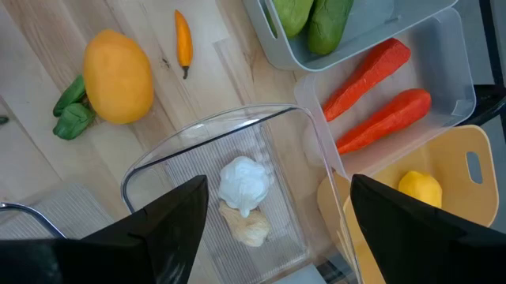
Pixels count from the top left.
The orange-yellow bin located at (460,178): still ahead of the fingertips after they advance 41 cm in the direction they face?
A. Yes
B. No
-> B.
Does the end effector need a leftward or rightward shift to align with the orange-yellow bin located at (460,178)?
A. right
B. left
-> A.
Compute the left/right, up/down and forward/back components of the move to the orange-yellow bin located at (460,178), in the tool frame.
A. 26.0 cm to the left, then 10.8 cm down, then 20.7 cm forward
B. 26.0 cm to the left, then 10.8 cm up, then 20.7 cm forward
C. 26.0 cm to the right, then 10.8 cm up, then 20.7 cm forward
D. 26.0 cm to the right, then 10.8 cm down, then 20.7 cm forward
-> D.
